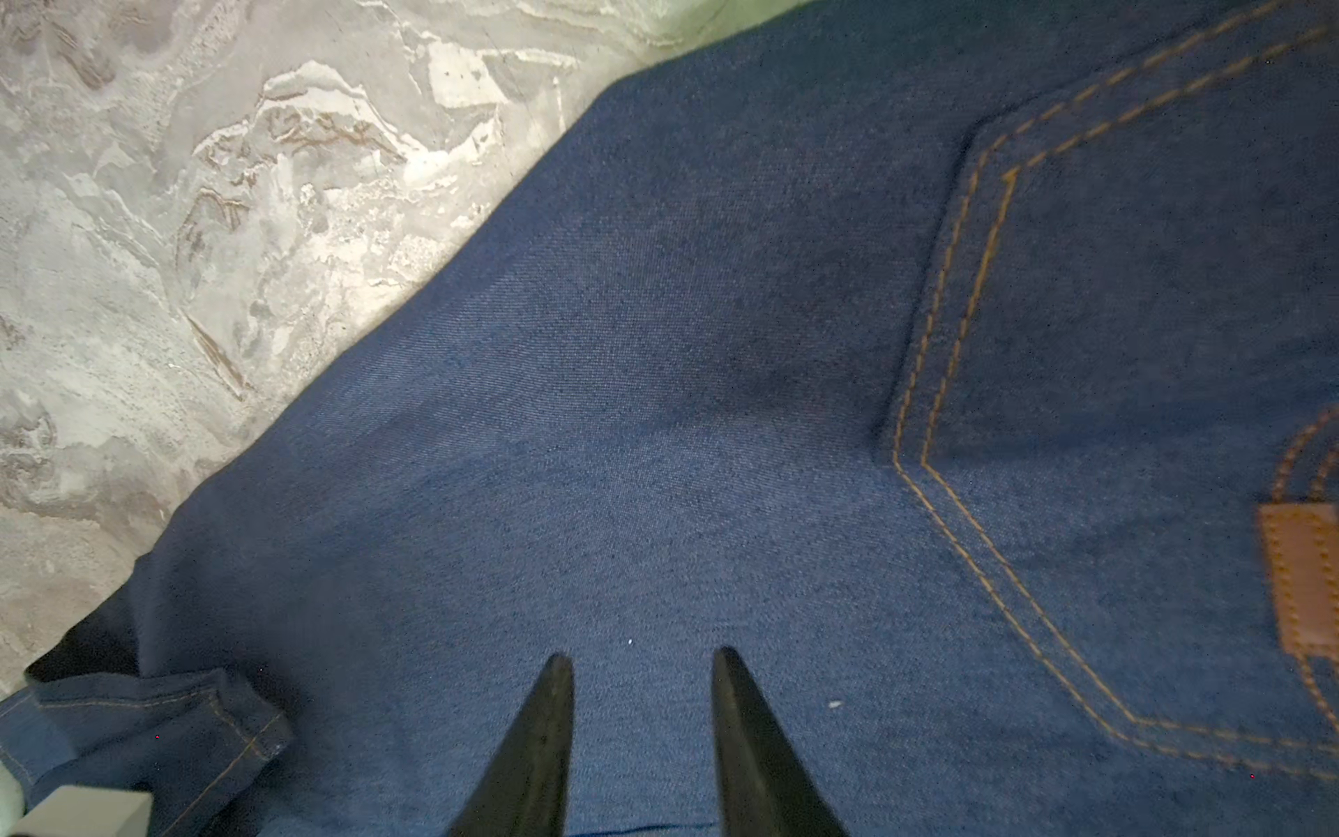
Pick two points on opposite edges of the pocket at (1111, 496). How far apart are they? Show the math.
Actual span ≈ 13.9 cm
Edges: (1111, 67), (1111, 736)
Span in pixels = 736 - 67 = 669 px
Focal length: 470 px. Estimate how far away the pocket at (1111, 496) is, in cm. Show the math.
Distance from the camera = focal length · actual span / span in pixels = 470 · 13.9 / 669 = 9.8 cm
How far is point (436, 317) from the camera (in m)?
0.150
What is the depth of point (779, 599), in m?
0.147
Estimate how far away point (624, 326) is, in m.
0.130
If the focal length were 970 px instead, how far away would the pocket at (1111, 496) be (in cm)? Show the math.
Distance from the camera = focal length · actual span / span in pixels = 970 · 13.9 / 669 = 20.2 cm
